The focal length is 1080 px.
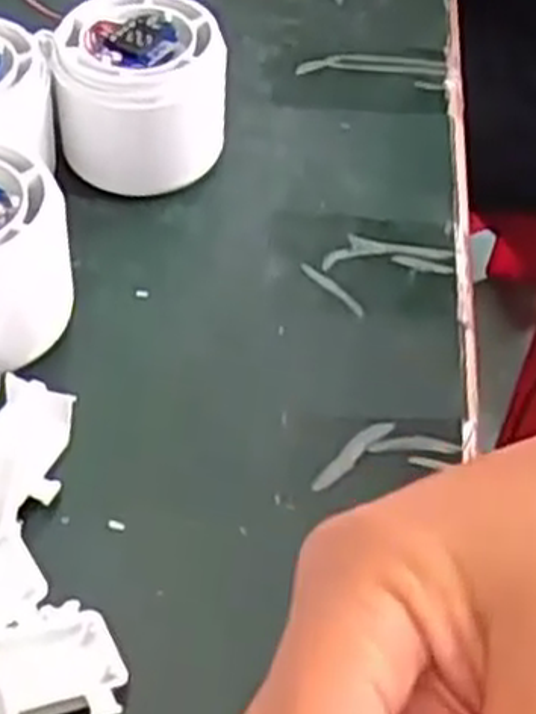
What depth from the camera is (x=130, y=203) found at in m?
0.370

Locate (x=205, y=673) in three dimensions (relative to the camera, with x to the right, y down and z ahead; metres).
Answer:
(-0.016, 0.075, 0.268)

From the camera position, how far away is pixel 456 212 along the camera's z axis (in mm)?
371

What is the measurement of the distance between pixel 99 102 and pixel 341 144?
99 millimetres

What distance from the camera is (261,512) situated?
29.5cm

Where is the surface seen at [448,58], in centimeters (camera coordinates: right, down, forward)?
(7.2, -11.9, 43.1)

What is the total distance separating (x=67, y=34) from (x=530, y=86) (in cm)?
44.0

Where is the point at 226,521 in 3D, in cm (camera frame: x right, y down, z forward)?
(-1.2, 4.3, 29.4)

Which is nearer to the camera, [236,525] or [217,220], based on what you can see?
[236,525]

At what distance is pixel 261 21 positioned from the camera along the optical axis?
43.8 centimetres

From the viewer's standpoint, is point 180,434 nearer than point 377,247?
Yes

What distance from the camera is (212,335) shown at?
334 millimetres

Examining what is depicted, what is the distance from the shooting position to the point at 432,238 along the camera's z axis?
363 millimetres

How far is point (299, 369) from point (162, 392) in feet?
0.135

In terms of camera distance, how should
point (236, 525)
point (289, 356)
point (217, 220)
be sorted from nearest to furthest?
point (236, 525)
point (289, 356)
point (217, 220)

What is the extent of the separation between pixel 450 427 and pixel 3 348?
128 mm

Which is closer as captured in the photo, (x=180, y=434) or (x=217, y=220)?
(x=180, y=434)

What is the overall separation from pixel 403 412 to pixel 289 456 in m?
0.036

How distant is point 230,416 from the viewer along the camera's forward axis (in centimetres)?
31.6

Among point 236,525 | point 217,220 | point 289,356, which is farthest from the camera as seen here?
point 217,220

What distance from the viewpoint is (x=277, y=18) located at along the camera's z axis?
0.442 m

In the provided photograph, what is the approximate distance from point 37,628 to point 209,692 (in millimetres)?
44

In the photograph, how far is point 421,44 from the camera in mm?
439
